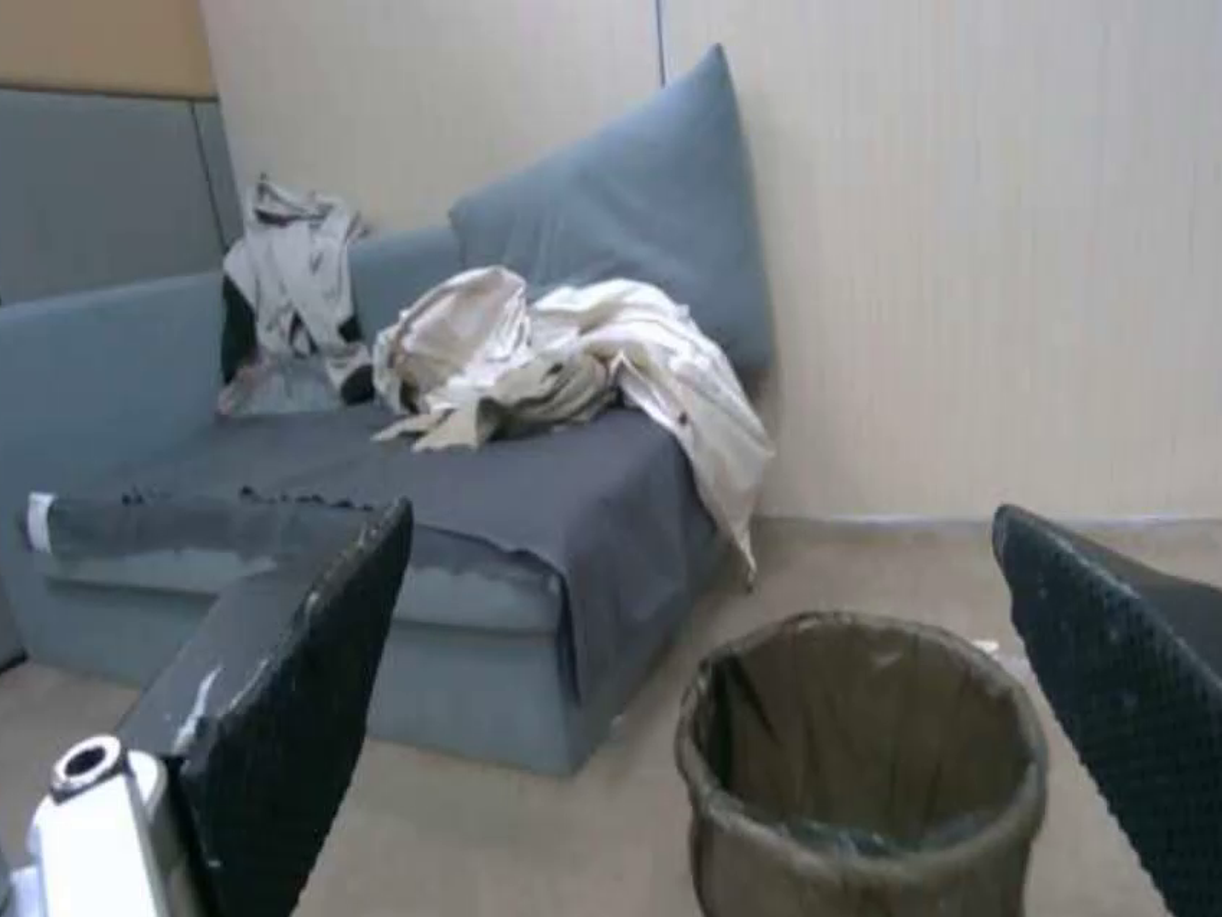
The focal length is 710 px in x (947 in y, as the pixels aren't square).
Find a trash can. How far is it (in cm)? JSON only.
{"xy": [861, 757], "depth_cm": 60.7}
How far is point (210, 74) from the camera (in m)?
1.834
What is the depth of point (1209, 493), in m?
1.199
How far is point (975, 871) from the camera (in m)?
0.387
